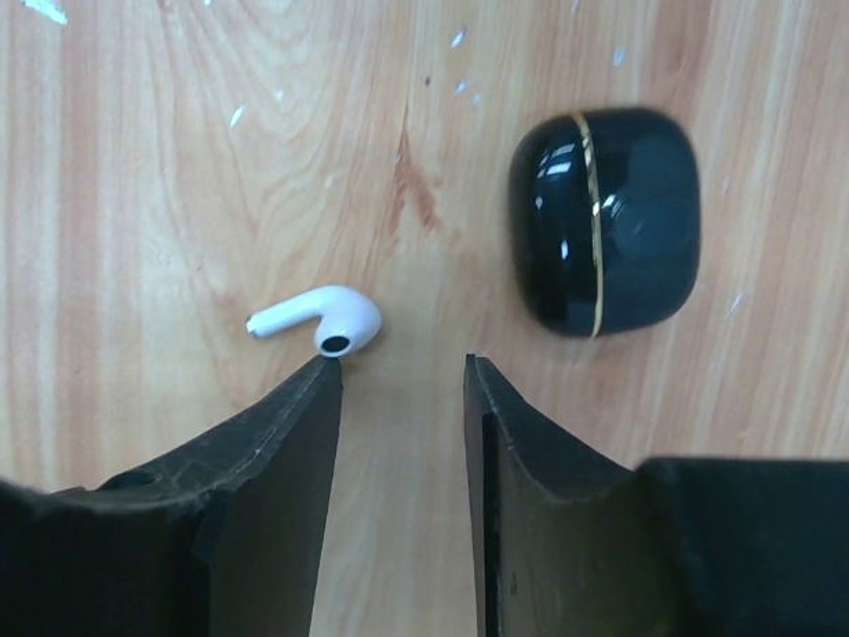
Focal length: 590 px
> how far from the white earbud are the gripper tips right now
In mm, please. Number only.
20
